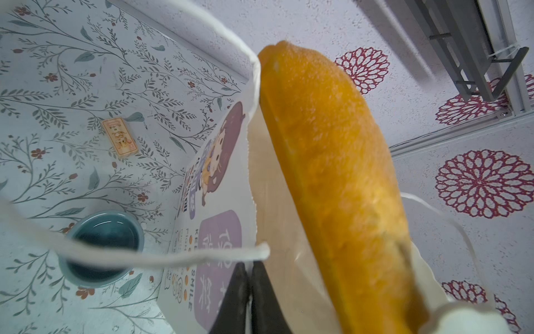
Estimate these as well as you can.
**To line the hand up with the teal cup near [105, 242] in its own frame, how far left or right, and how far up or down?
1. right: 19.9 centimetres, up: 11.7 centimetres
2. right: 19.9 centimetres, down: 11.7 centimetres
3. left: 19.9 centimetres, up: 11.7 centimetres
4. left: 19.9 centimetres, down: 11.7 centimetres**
4

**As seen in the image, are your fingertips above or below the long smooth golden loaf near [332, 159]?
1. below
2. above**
1

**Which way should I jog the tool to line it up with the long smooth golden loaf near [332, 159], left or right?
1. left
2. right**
2

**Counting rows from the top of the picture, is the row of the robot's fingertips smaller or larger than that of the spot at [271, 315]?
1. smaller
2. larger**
1

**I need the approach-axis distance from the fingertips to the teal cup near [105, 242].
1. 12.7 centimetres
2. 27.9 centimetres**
1

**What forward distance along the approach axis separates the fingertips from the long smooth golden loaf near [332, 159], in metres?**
0.024 metres.

